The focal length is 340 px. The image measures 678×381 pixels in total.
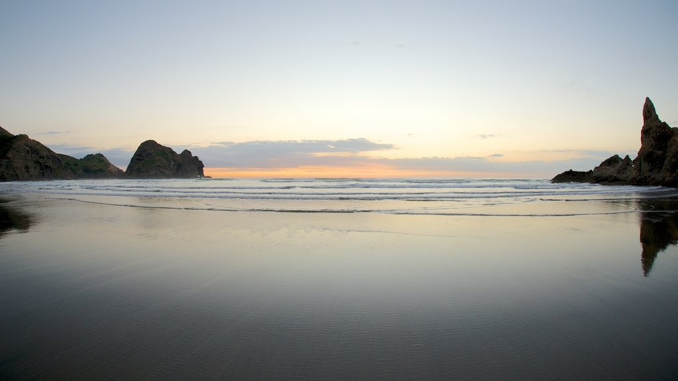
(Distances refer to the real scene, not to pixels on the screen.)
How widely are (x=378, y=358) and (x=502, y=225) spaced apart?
331 inches

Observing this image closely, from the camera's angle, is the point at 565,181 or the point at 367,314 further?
the point at 565,181

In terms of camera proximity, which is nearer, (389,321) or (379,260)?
(389,321)

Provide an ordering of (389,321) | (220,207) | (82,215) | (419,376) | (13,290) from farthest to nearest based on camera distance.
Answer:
(220,207) > (82,215) > (13,290) > (389,321) > (419,376)

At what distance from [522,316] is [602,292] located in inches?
62.9

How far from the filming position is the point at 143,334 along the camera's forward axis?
3020mm

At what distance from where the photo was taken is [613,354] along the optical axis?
2.68m

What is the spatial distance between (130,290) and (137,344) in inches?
68.7

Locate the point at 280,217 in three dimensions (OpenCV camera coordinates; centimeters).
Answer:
(-198, 91, 1159)

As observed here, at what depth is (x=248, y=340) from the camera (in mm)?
2885

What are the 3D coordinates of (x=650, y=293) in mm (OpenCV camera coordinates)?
(3819, 1262, 4207)

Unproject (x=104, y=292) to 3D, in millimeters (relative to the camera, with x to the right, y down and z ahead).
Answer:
(-2891, 1252, 4227)

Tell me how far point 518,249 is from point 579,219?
6.11 metres

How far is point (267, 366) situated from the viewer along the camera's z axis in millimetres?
2498

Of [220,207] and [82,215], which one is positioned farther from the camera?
[220,207]

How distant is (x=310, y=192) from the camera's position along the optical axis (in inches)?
992

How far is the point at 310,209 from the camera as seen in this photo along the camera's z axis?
1407 centimetres

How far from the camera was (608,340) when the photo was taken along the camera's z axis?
2.92 metres

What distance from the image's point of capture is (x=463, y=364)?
254 centimetres

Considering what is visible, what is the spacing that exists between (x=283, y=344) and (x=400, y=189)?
27.8 meters

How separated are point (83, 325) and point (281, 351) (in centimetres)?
204

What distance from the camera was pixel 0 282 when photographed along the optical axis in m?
4.65

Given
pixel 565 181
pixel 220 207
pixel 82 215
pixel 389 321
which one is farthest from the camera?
pixel 565 181
